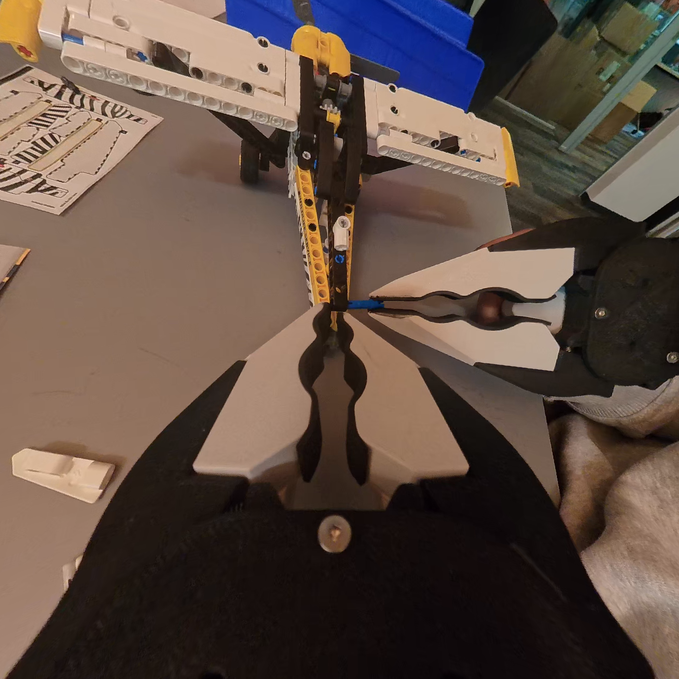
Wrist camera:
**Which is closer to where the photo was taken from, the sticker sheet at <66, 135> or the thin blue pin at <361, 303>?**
thin blue pin

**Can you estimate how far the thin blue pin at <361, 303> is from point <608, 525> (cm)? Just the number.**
18.0

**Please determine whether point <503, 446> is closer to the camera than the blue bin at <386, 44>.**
yes

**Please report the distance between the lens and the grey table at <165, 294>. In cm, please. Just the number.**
17.6

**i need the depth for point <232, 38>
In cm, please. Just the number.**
15.2

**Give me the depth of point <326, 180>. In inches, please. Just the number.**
6.1

